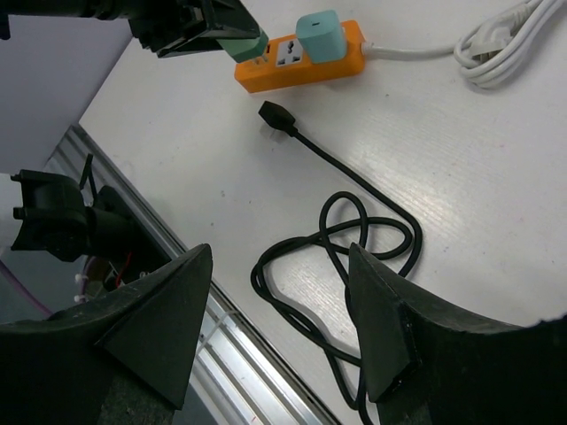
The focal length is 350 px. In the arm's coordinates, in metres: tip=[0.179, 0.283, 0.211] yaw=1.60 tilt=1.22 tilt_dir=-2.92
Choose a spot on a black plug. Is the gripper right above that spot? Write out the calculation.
Black plug: pixel (275, 114)
Where the gripper would land: (390, 287)
Error right in the picture: about -0.102 m
Error up in the picture: about 0.190 m
Picture right, in the arm's axes = (cos(yaw), sin(yaw)) = (cos(1.60), sin(1.60)) = (-0.029, 1.000)
Picture up, in the arm's axes = (-sin(yaw), cos(yaw)) = (-1.000, -0.029)
Move = error right * picture right + error up * picture up = -0.102 * (-0.029, 1.000) + 0.190 * (-1.000, -0.029) = (-0.187, -0.108) m
New position = tip + move = (0.179, 0.283) + (-0.187, -0.108) = (-0.008, 0.175) m
Length of the move = sqrt((-0.187)^2 + (-0.108)^2) = 0.216 m
Lined up (within 0.02 m)? 0.216 >= 0.02, so no
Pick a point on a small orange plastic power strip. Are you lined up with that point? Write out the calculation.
Small orange plastic power strip: pixel (284, 66)
Where the gripper would land: (390, 287)
Error right in the picture: about -0.091 m
Error up in the picture: about 0.252 m
Picture right, in the arm's axes = (cos(yaw), sin(yaw)) = (cos(1.60), sin(1.60)) = (-0.029, 1.000)
Picture up, in the arm's axes = (-sin(yaw), cos(yaw)) = (-1.000, -0.029)
Move = error right * picture right + error up * picture up = -0.091 * (-0.029, 1.000) + 0.252 * (-1.000, -0.029) = (-0.249, -0.098) m
New position = tip + move = (0.179, 0.283) + (-0.249, -0.098) = (-0.070, 0.185) m
Length of the move = sqrt((-0.249)^2 + (-0.098)^2) = 0.268 m
Lined up (within 0.02 m)? 0.268 >= 0.02, so no
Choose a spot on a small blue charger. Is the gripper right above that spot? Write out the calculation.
Small blue charger: pixel (320, 33)
Where the gripper would land: (390, 287)
Error right in the picture: about -0.028 m
Error up in the picture: about 0.237 m
Picture right, in the arm's axes = (cos(yaw), sin(yaw)) = (cos(1.60), sin(1.60)) = (-0.029, 1.000)
Picture up, in the arm's axes = (-sin(yaw), cos(yaw)) = (-1.000, -0.029)
Move = error right * picture right + error up * picture up = -0.028 * (-0.029, 1.000) + 0.237 * (-1.000, -0.029) = (-0.236, -0.035) m
New position = tip + move = (0.179, 0.283) + (-0.236, -0.035) = (-0.057, 0.248) m
Length of the move = sqrt((-0.236)^2 + (-0.035)^2) = 0.239 m
Lined up (within 0.02 m)? 0.239 >= 0.02, so no
